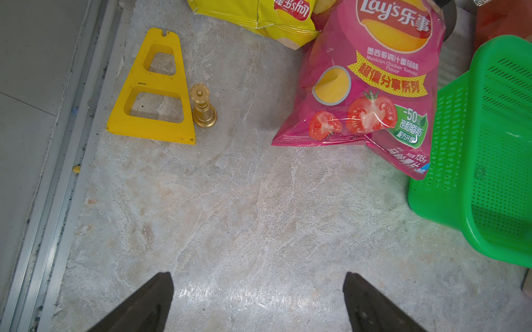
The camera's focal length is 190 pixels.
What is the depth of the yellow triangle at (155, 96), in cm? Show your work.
Physical size ≈ 12.1 cm
Endpoints: (150, 138), (164, 36)
Size in the image = √((164 − 150)² + (138 − 36)²) = 103 px
Distance = focal length × physical size / size in the image = 190 × 12.1 / 103 = 22.3 cm
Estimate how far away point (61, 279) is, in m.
0.21
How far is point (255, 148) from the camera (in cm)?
25.9
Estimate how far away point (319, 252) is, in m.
0.27
